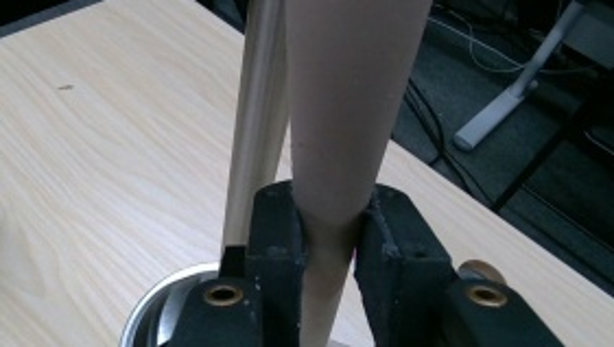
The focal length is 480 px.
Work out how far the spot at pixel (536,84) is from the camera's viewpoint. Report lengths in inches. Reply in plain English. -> Relative to the camera, the spot at pixel (536,84) sits at a depth of 56.3 inches.
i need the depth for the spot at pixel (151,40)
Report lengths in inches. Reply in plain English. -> The scene depth at the spot at pixel (151,40) is 22.0 inches.
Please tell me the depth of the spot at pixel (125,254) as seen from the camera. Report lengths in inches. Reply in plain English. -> In this image, the depth of the spot at pixel (125,254) is roughly 15.1 inches.
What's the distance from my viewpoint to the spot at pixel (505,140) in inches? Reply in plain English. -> The distance from the camera to the spot at pixel (505,140) is 53.4 inches.
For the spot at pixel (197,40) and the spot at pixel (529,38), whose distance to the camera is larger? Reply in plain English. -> Of the pair the spot at pixel (197,40) and the spot at pixel (529,38), the one farther out is the spot at pixel (529,38).
